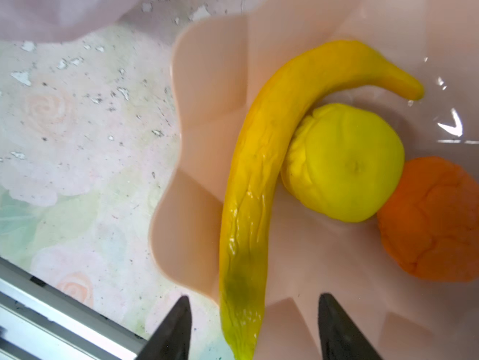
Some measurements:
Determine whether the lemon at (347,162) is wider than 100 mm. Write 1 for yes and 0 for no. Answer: 0
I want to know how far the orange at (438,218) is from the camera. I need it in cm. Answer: 13
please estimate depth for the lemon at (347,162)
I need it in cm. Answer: 12
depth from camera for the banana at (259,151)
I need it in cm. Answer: 12
